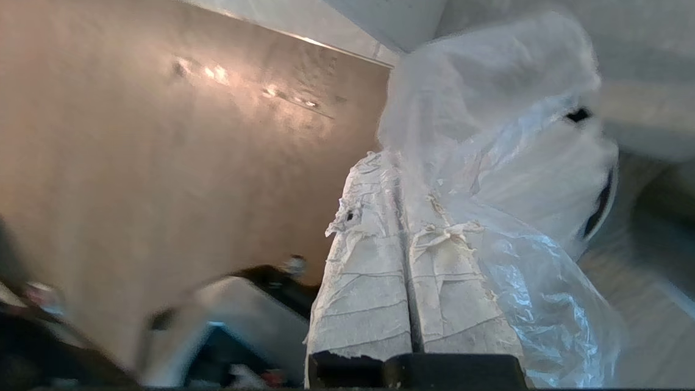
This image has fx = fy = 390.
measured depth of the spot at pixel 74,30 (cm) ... 119.2
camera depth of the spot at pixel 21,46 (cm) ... 131.1
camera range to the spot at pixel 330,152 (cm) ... 80.9
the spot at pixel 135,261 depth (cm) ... 109.9
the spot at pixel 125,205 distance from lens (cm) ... 110.6
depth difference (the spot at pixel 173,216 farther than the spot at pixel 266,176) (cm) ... 13.9
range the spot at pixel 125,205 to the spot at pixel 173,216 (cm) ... 18.8
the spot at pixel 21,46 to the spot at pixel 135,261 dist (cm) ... 85.8
